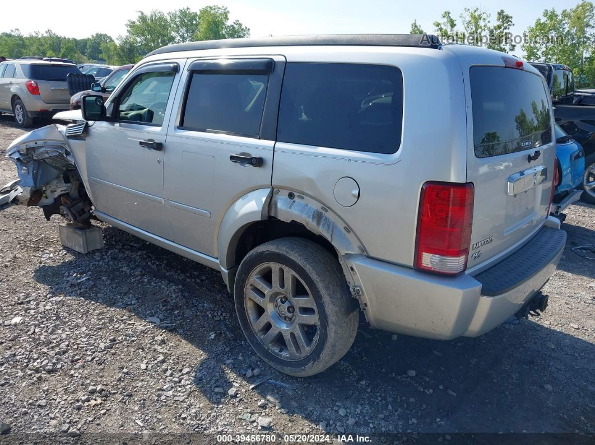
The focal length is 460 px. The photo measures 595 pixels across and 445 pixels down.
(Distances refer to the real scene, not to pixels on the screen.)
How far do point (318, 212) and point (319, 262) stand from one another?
299 millimetres

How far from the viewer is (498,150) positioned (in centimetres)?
253

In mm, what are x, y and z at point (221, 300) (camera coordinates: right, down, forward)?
(-664, 681, 4008)

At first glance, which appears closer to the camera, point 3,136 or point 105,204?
point 105,204

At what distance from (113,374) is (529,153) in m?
3.00

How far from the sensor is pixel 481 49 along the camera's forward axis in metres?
2.66

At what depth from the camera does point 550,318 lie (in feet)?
12.9

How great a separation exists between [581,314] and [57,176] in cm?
515

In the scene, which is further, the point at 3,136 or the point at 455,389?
the point at 3,136

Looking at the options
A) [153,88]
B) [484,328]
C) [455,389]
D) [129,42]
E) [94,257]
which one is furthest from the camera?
[129,42]

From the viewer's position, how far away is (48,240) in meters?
5.20

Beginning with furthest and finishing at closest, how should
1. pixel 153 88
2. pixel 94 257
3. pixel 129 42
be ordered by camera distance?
pixel 129 42
pixel 94 257
pixel 153 88

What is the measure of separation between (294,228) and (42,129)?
9.61ft

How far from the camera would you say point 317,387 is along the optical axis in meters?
2.96

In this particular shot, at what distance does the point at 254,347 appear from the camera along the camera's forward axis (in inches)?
125

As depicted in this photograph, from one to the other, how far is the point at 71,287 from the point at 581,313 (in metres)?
4.50

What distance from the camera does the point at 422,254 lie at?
7.77ft

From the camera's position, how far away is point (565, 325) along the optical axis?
384 cm

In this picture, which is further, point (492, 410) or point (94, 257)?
point (94, 257)

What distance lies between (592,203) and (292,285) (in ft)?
23.1

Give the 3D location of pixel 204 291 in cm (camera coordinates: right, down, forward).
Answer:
(-84, 62, 415)

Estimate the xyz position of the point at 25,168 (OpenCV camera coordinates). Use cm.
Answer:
(-262, -52, 444)

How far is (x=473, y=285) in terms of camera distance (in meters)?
2.35
